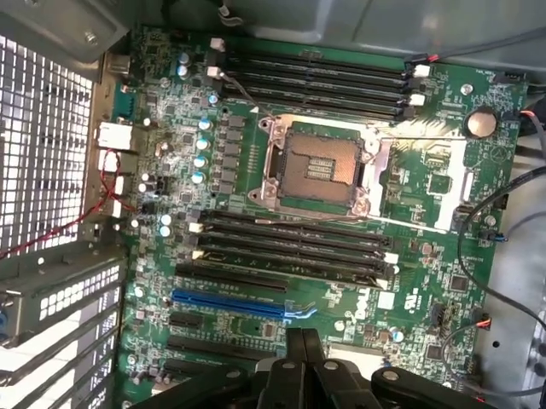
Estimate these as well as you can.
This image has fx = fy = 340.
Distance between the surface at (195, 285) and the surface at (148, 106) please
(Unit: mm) approx. 148 mm
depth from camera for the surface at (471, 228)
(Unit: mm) approx. 255 mm
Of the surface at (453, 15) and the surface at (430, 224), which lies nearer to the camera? the surface at (453, 15)
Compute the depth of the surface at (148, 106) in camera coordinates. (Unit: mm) approx. 265 mm
